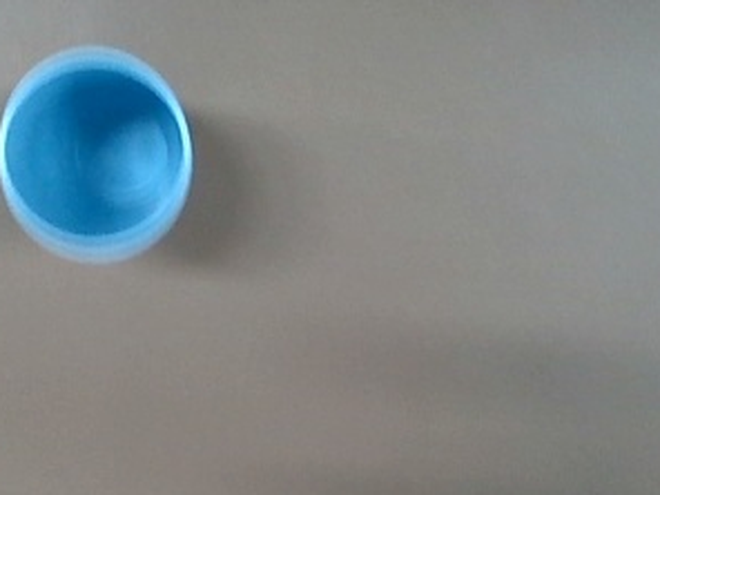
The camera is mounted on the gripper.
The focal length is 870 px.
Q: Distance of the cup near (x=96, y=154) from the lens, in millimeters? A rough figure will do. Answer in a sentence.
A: The camera depth at the cup near (x=96, y=154) is 434 mm.
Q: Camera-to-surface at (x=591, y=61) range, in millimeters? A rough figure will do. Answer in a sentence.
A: The surface at (x=591, y=61) sits 463 mm from the camera.
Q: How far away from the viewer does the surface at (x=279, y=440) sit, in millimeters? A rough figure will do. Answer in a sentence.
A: The distance between the lens and the surface at (x=279, y=440) is 463 mm.
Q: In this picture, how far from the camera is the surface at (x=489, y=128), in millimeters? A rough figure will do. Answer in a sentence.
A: The surface at (x=489, y=128) lies at roughly 460 mm from the camera.
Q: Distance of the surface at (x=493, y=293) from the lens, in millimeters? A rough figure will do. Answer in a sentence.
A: The surface at (x=493, y=293) has a depth from the camera of 469 mm.
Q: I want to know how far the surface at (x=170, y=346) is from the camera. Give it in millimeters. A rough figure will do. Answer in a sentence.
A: The range from the camera to the surface at (x=170, y=346) is 450 mm.
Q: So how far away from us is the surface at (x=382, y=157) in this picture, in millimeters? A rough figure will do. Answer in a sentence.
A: Along the camera's viewing axis, the surface at (x=382, y=157) is 454 mm out.
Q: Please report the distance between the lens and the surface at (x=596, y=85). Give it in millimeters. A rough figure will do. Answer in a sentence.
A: The z-distance from the camera to the surface at (x=596, y=85) is 464 mm.
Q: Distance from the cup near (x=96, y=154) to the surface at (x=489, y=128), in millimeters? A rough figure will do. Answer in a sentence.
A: Measured in 3D, the distance from the surface at (x=489, y=128) to the cup near (x=96, y=154) is 198 mm.
